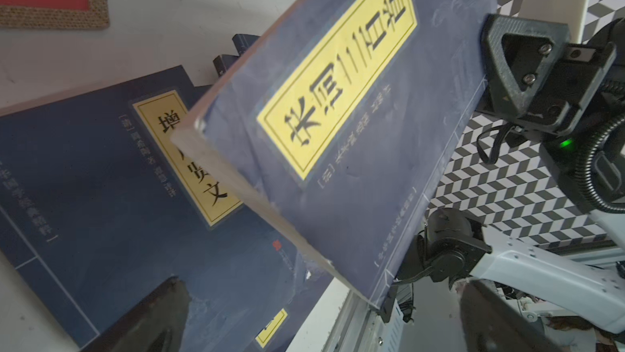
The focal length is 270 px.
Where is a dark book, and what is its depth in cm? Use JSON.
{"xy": [101, 211], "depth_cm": 15.1}
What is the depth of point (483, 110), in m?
0.219
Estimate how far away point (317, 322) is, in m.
0.308
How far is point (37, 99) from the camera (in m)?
0.169
